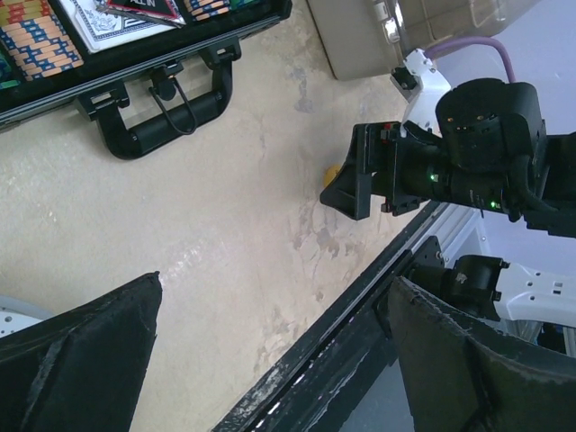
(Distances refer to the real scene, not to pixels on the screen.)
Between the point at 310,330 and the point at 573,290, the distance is 31.5 cm.
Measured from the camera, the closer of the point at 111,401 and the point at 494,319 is the point at 111,401.
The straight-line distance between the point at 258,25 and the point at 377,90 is 26.3 cm.
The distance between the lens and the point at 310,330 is 48.8 cm.
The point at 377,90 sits 57.6 cm from the camera.
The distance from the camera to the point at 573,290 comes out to 44.1 cm.
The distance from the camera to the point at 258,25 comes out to 36.9 cm.
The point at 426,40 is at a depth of 40.6 cm.
